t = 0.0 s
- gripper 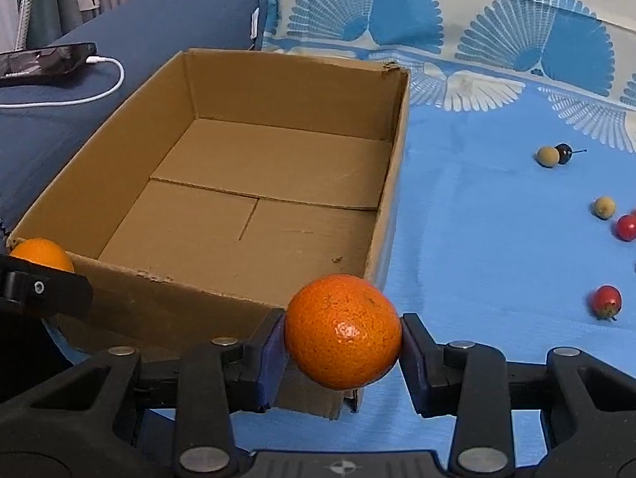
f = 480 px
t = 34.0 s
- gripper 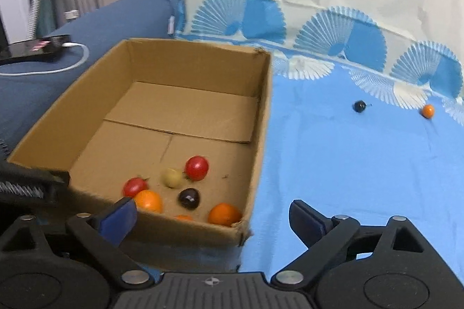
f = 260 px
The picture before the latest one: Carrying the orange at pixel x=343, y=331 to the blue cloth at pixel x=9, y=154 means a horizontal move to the left in the frame.
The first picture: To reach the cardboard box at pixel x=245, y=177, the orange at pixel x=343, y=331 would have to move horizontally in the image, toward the left.
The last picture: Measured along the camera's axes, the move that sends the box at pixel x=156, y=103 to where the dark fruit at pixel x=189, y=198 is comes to 7.8 centimetres right, 13.9 centimetres down and 17.0 centimetres back.
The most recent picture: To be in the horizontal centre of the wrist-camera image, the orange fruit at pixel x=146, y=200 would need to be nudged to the right.
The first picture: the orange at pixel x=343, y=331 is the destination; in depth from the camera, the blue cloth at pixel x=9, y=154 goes closer
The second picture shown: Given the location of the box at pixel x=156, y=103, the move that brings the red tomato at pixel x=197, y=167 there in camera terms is 8.5 centimetres left, 10.4 centimetres up and 13.5 centimetres forward.
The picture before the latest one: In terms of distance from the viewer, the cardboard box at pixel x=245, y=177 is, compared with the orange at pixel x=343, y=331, farther.
